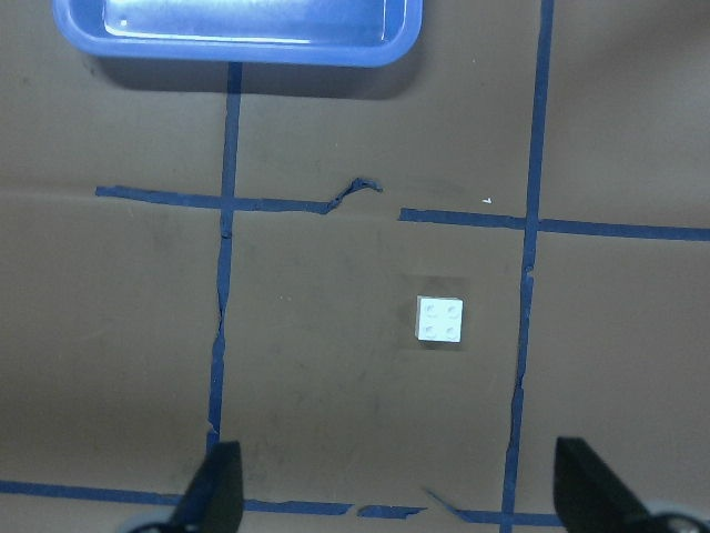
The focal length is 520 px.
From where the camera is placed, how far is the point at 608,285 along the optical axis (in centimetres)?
40.6

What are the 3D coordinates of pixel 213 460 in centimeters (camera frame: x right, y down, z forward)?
(-3.8, 5.1, 13.5)

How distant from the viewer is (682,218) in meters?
0.405

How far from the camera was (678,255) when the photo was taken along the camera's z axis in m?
0.405

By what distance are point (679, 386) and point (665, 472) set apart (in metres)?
0.070

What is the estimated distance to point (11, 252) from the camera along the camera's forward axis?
0.399 meters

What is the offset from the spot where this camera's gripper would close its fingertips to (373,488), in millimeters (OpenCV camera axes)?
(1, 117, 248)

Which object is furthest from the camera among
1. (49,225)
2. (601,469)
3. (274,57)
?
(49,225)

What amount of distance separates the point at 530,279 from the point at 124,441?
343 millimetres

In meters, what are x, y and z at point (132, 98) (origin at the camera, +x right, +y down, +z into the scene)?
(-0.173, -0.129, 0.396)

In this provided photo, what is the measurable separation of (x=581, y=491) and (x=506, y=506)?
32.0 cm

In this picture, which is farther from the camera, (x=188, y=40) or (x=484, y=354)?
(x=484, y=354)

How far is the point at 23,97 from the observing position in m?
0.395

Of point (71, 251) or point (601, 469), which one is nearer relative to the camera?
point (601, 469)

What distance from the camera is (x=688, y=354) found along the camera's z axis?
40.8 cm

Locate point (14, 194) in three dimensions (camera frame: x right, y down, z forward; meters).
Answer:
(-0.265, -0.055, 0.397)

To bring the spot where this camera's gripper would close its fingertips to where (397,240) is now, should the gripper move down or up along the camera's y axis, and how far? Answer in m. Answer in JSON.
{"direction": "up", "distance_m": 0.078}

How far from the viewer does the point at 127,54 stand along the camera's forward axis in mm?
363

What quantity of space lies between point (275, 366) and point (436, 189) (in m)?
0.187

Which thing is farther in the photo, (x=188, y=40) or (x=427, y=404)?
(x=427, y=404)

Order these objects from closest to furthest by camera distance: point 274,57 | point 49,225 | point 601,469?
point 601,469
point 274,57
point 49,225

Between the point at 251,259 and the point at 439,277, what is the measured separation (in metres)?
0.148

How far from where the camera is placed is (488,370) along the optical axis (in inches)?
16.00

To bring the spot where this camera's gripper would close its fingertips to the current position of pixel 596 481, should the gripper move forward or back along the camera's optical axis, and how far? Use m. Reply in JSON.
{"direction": "back", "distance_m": 0.040}

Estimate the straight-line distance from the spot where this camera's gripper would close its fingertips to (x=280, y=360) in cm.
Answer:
25.4

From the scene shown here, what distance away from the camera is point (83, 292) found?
1.313ft

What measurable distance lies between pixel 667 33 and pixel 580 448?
0.393 metres
